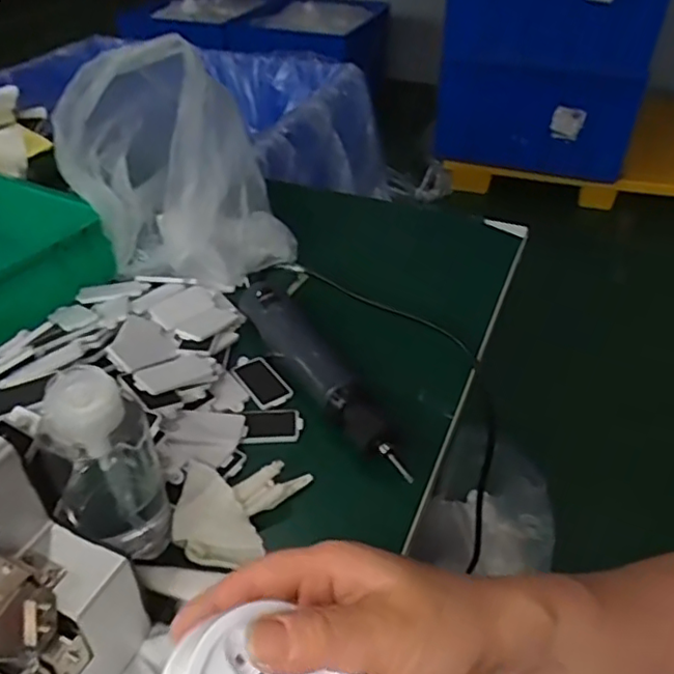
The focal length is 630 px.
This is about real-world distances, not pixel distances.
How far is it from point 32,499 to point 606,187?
2.248 m

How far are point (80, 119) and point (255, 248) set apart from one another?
0.713 feet

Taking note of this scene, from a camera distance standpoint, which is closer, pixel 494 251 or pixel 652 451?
pixel 494 251

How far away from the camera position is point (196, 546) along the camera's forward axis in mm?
421

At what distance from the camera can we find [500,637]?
266 mm

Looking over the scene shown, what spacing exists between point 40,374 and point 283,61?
1.001 metres

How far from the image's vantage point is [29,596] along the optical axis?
305 mm

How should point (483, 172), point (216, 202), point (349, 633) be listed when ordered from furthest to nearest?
point (483, 172) → point (216, 202) → point (349, 633)

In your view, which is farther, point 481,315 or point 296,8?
point 296,8

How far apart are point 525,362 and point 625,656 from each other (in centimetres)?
72.5

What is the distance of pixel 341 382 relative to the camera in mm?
507

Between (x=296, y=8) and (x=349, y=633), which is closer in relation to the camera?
(x=349, y=633)

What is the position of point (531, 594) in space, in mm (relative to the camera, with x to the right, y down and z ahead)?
(91, 120, 291)

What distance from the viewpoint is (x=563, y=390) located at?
1035 mm

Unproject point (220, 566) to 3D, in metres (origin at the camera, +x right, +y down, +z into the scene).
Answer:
(-0.078, 0.154, 0.420)

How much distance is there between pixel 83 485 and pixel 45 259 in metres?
0.271

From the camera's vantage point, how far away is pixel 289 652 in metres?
0.228

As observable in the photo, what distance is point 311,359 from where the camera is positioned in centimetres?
53.8

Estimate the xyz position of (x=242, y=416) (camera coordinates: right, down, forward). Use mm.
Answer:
(-78, 65, 511)

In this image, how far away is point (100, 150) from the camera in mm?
642

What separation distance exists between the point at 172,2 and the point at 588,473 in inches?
94.81

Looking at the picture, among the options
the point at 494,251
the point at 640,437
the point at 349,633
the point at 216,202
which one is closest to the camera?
the point at 349,633

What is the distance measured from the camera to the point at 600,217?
2292mm
